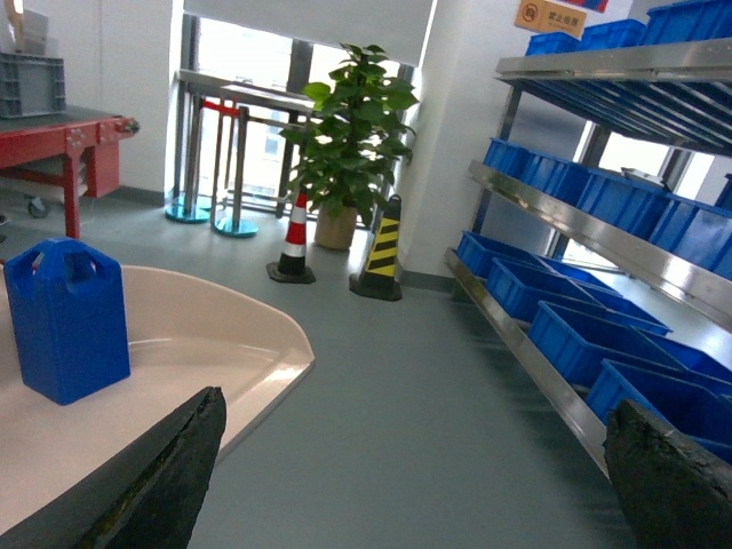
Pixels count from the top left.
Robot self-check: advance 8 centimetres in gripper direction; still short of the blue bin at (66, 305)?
yes
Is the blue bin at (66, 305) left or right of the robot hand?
left
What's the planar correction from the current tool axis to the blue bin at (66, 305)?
left by 18.5 centimetres, down by 7.0 centimetres
